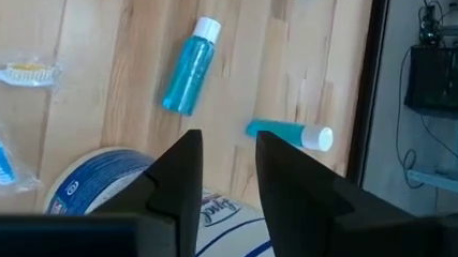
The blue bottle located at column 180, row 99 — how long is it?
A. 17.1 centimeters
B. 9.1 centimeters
B. 9.1 centimeters

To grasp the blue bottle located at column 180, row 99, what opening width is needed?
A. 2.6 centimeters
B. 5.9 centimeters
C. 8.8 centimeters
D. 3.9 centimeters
A. 2.6 centimeters

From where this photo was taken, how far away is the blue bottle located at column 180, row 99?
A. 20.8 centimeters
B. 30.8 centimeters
B. 30.8 centimeters

